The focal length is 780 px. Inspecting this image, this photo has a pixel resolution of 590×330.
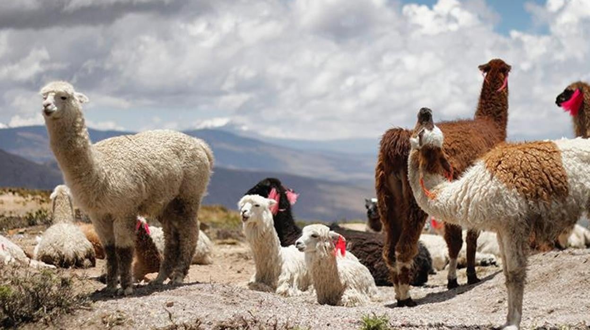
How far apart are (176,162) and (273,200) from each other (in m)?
2.06

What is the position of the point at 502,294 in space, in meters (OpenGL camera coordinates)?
(2.57, -1.60, -9.69)

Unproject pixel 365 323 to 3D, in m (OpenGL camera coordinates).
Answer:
(0.62, -1.40, -6.91)

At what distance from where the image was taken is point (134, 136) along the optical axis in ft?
31.7

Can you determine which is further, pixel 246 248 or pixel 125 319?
pixel 246 248

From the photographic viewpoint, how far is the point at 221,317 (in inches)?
293

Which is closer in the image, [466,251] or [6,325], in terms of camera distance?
[6,325]

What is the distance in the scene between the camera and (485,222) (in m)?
7.30

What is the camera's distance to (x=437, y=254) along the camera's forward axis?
1502 cm

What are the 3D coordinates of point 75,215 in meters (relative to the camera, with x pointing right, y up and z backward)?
(-5.40, -1.24, -19.23)

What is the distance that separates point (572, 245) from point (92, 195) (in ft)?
37.1

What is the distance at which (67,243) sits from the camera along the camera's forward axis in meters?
12.4

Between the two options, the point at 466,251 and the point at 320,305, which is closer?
the point at 320,305

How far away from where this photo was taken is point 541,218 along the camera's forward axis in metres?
7.28

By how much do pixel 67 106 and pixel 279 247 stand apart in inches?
153

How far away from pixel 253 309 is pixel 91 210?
89.0 inches

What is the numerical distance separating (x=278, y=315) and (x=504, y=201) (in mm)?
2500

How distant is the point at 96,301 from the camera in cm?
803

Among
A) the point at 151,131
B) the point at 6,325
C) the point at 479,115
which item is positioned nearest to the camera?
the point at 6,325

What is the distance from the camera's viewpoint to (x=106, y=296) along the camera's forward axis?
877 cm

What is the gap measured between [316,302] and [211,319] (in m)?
3.40

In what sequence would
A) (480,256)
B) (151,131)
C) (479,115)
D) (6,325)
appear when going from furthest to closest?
(480,256) → (479,115) → (151,131) → (6,325)

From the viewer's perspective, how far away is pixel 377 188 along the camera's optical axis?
32.8ft
